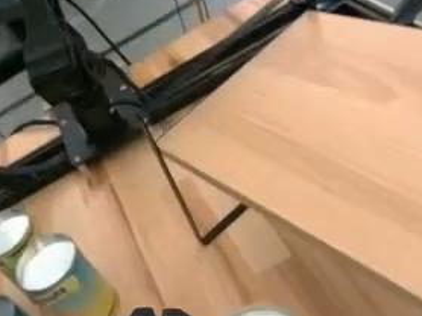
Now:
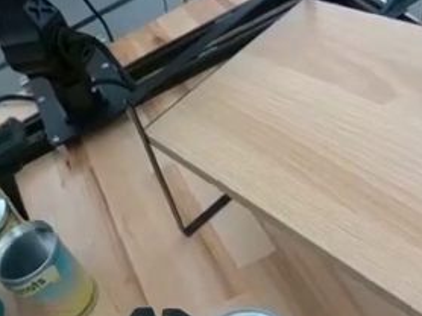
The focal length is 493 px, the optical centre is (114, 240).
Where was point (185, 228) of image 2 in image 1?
[203, 238]
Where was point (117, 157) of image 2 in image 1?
[135, 173]
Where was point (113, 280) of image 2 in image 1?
[133, 290]
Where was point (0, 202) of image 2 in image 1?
[24, 218]
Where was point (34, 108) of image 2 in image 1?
[56, 132]
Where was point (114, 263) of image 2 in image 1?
[134, 274]
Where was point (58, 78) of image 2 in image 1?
[79, 98]
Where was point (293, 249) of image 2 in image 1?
[309, 254]
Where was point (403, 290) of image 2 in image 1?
[405, 280]
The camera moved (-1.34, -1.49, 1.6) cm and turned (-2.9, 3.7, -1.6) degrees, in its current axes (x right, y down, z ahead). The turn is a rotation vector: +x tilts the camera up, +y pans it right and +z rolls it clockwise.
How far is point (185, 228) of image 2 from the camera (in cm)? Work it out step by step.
Match in image 1: (203, 238)
Lens distortion: small
Corrected for the turn = (203, 238) rotated by (2.9, -3.7, 1.6) degrees = (171, 215)
Shift in x = 171 - 185 = -14 px
Pixels from centre = 171 - 114 = 57 px
Depth = (focal length * move right - pixels from centre * move ahead) / shift = (493 * (-1.34) - 57 * 1.6) / (-14) = (-660.62 - 91.2) / (-14) = -751.82 / (-14) = 53.7 cm
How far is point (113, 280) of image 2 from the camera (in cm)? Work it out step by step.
Match in image 1: (133, 290)
Lens distortion: small
Corrected for the turn = (133, 290) rotated by (2.9, -3.7, 1.6) degrees = (100, 265)
Shift in y = 265 - 280 = -15 px
Pixels from centre = 265 - 240 = 25 px
Depth = (focal length * move down - pixels from centre * move ahead) / shift = (493 * (-1.49) - 25 * 1.6) / (-15) = (-734.57 - 40) / (-15) = -774.57 / (-15) = 51.6 cm
